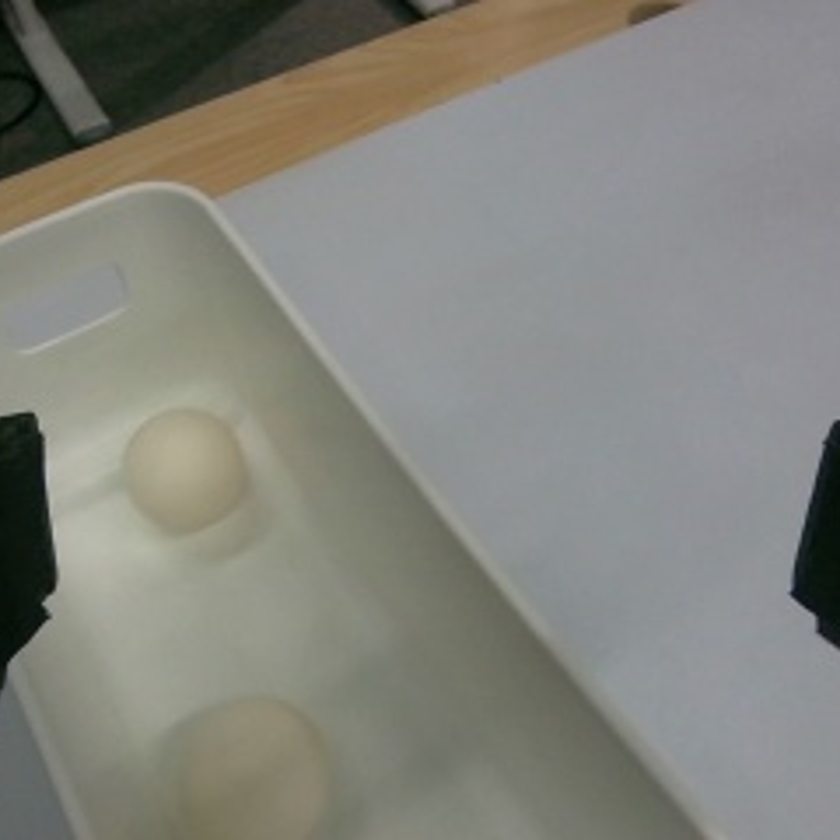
Teleop here, how wide is the smooth cream ball near 187,460 so I can set the jaws? No need to be exact.
4 centimetres or so.
camera to the smooth cream ball near 187,460 distance pls
No need to be exact.
The camera is 24 centimetres from the smooth cream ball near 187,460.
